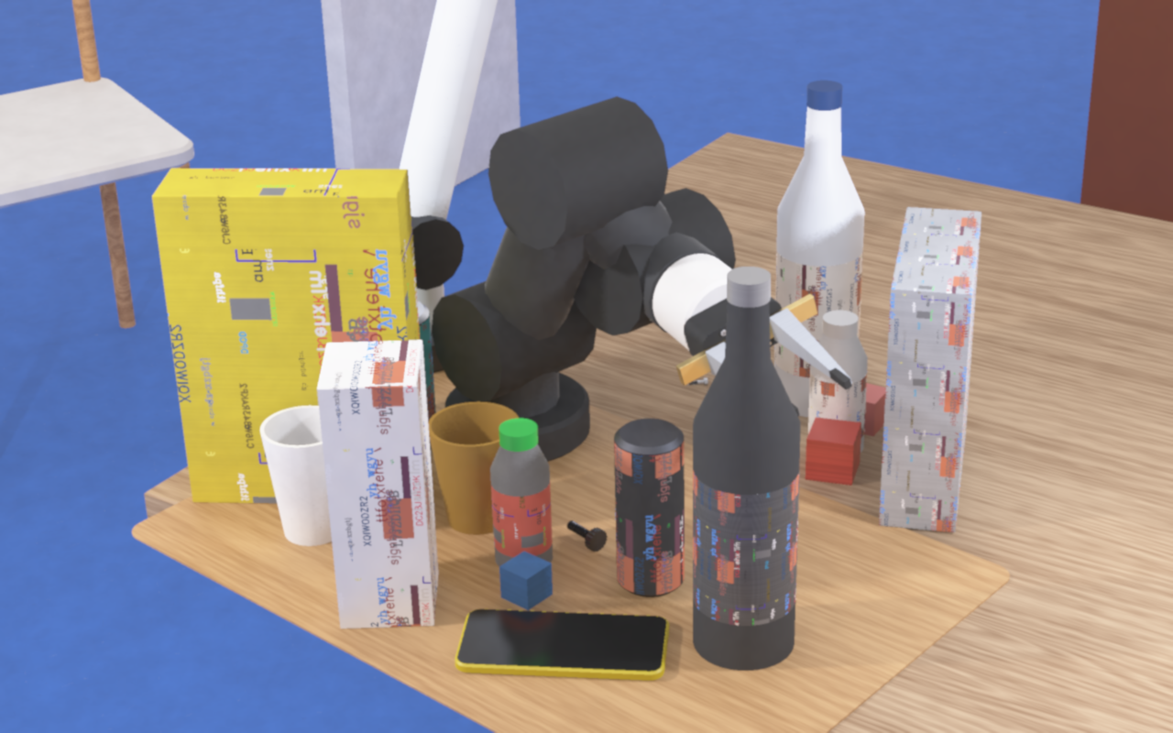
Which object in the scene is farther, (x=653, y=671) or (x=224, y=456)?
(x=224, y=456)

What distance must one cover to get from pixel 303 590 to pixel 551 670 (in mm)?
232

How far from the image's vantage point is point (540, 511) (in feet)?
5.137

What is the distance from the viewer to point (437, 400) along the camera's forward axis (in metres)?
1.847

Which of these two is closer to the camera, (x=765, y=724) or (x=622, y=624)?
(x=765, y=724)

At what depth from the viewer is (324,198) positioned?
1557 mm

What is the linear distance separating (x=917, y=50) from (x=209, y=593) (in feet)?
8.694

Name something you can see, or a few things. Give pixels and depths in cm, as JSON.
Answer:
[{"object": "bottle", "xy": [520, 494], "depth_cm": 155.2}, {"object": "cup", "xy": [467, 461], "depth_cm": 159.6}]

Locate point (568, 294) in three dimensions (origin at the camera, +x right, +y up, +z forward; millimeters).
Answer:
(-15, 60, 1669)

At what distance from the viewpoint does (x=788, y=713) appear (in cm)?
141.7

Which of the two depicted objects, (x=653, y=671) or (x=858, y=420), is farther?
(x=858, y=420)

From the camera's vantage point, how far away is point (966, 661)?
1469mm

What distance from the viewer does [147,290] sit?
12.142 ft

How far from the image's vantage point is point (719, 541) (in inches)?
55.85

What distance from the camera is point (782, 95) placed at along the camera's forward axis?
14.966 feet

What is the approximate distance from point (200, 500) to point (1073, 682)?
733 millimetres

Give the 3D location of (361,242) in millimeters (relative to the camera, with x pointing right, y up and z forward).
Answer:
(-177, 98, 1572)

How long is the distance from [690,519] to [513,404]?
0.195 meters
